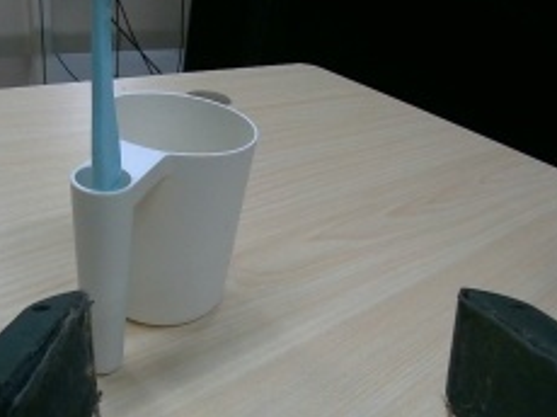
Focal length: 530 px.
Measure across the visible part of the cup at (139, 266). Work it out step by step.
Real size ≈ 13.9 cm
Edges: (119, 364), (177, 94)
Size in the image = √((177 - 119)² + (364 - 94)²) = 276 px
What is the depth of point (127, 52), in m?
1.772
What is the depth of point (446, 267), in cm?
36.3
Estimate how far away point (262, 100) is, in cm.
59.1
